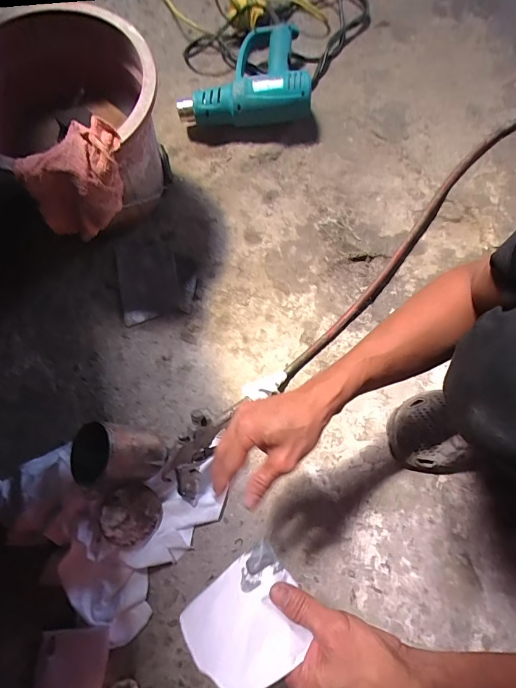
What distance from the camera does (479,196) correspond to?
69.4 centimetres

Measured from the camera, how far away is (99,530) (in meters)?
0.51

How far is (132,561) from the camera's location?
1.732ft

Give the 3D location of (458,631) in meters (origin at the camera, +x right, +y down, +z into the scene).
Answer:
(0.274, 0.393, 0.526)

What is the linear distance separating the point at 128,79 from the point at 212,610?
69.2cm

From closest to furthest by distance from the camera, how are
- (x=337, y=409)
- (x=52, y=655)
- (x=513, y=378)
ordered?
(x=513, y=378)
(x=337, y=409)
(x=52, y=655)

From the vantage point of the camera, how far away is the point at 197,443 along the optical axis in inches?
20.46

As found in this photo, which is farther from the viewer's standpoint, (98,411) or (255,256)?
(255,256)

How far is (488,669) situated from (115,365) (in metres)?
0.57

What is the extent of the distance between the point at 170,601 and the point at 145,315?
427 mm

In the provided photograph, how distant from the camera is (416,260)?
2.222 feet

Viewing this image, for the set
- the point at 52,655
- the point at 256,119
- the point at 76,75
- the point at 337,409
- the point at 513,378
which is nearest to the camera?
the point at 513,378

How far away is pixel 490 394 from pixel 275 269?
48.9 centimetres

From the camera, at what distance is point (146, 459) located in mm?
509

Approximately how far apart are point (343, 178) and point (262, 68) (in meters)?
0.29

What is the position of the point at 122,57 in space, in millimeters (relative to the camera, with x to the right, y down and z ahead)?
(-196, -413, 555)

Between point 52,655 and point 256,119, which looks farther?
point 256,119

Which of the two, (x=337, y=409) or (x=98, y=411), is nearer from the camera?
(x=337, y=409)

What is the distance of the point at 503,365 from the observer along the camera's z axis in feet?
0.78

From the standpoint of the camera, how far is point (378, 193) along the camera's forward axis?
711 mm

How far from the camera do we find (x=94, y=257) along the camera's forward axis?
66.0cm

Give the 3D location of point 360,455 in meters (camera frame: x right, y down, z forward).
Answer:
(0.156, 0.170, 0.588)

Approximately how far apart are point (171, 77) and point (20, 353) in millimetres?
595
